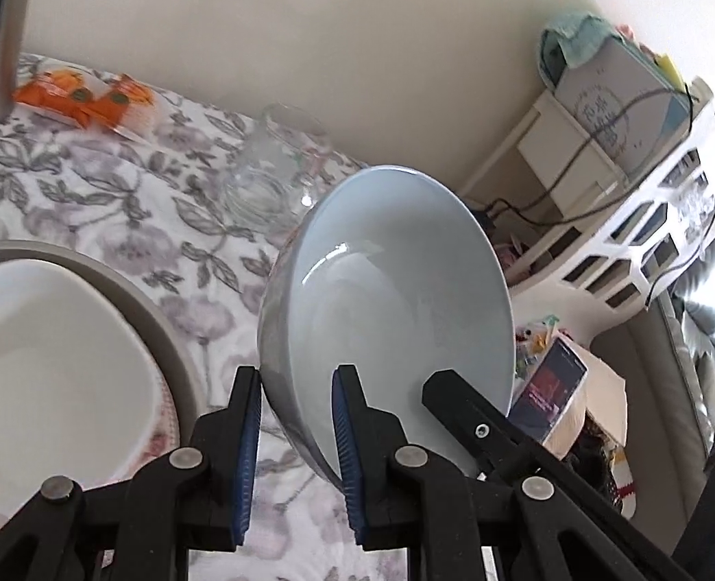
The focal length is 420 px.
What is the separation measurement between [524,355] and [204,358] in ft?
1.52

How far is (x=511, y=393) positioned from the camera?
16.2 cm

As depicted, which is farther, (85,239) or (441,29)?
(441,29)

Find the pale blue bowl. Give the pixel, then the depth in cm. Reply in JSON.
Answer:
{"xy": [397, 293], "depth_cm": 17.4}

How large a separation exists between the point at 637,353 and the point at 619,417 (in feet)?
0.61

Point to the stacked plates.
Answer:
[18, 347]

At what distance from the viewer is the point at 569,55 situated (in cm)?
47.6

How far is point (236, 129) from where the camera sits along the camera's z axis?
51.5cm

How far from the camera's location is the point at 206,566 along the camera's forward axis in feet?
0.74

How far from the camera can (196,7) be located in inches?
16.95

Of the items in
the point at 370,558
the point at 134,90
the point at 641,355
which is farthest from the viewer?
the point at 641,355

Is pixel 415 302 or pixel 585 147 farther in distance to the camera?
pixel 585 147

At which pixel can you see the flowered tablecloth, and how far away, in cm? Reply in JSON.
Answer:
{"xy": [74, 189], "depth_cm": 31.9}

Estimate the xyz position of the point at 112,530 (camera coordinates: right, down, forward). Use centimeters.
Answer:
(-4.4, 4.6, 6.0)

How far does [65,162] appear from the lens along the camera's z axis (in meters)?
0.32

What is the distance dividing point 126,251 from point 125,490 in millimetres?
308

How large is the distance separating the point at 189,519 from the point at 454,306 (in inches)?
5.41

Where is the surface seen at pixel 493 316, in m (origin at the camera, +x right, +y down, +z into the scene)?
(0.058, 0.011, 0.172)

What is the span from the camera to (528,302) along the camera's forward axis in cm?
60.5

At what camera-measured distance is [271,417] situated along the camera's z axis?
32.3 centimetres
